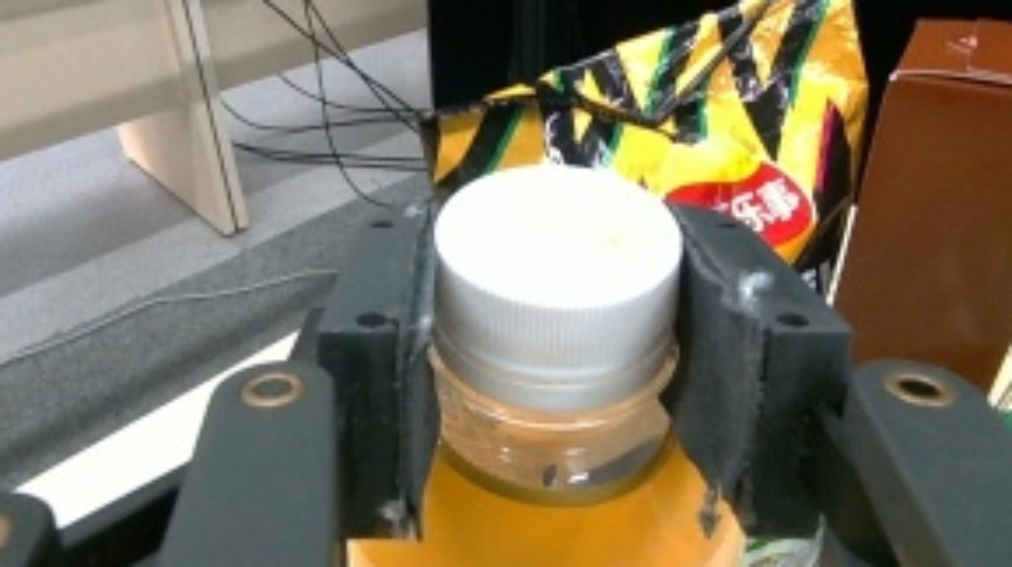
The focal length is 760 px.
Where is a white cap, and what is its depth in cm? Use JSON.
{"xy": [555, 236], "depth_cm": 9.1}
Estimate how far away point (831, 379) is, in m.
0.07
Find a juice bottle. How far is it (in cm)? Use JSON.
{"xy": [583, 533], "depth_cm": 8.8}
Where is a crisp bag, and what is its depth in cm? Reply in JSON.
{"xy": [716, 106], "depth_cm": 24.2}
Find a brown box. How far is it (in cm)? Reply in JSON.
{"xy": [996, 113], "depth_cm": 19.4}
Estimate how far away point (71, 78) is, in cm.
132.9
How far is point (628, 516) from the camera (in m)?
0.09
